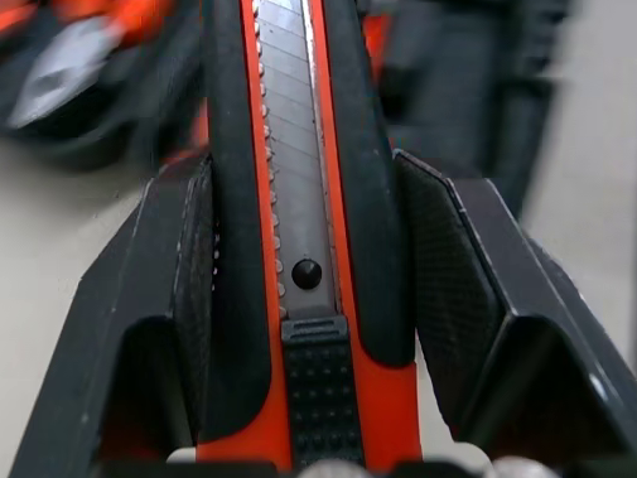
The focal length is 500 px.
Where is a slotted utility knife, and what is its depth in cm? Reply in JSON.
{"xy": [312, 380], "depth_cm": 7.4}
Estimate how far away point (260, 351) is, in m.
0.076
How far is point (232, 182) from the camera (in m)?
0.084
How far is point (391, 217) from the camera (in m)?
0.080
